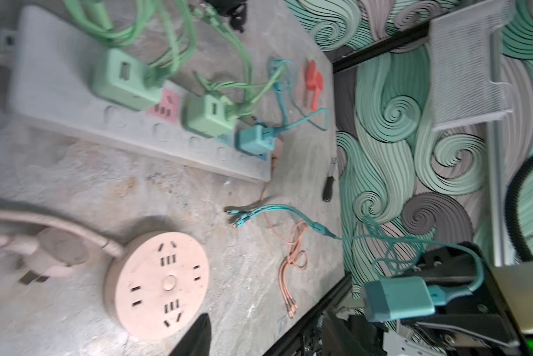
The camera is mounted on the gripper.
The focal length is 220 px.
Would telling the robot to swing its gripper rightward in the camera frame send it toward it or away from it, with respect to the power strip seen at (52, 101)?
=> Away from it
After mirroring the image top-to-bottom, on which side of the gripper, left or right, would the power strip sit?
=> Left
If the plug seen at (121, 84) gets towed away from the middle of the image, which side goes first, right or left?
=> Left
